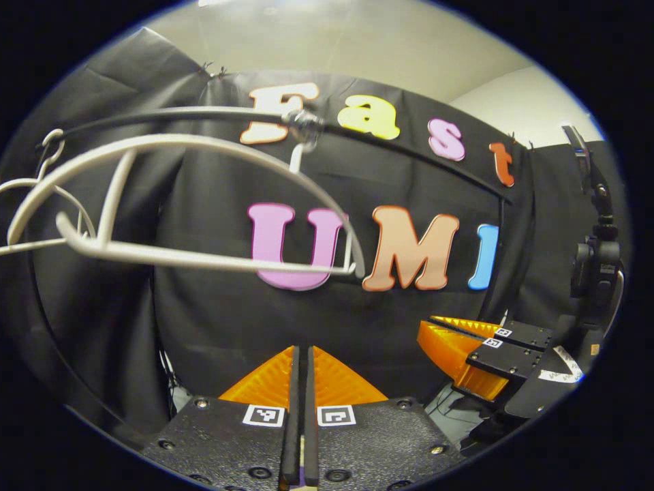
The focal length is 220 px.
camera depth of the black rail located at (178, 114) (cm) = 14.2
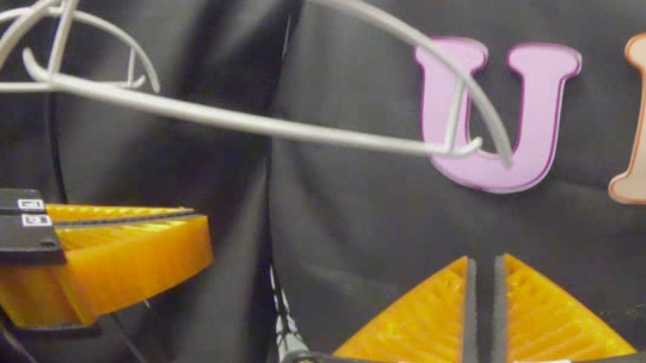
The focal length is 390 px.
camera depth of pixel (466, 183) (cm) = 61.4
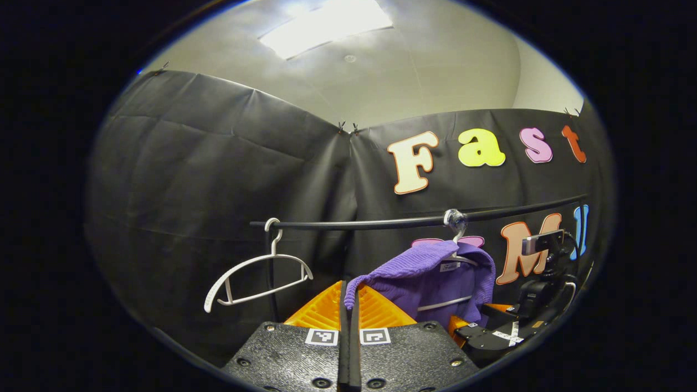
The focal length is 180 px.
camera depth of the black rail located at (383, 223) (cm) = 28.5
